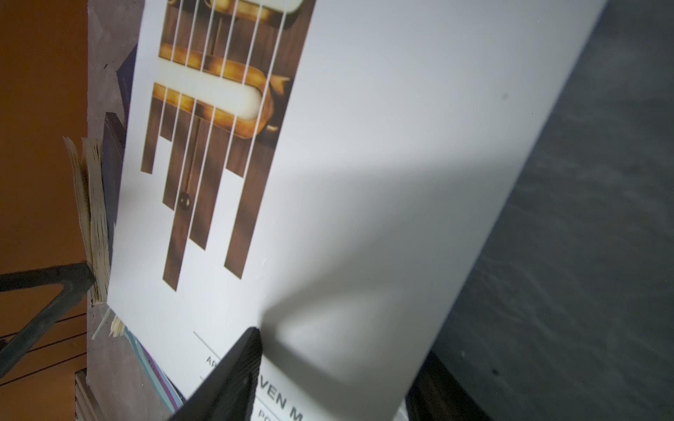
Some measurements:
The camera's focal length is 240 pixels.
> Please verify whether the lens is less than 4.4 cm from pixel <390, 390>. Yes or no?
No.
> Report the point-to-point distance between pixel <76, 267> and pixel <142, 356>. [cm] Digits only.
15.0
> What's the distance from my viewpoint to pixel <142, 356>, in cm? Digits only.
25.4
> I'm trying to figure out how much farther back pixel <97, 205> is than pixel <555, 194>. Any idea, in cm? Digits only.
20.8
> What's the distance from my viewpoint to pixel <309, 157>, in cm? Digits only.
8.0
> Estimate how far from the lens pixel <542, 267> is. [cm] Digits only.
7.4
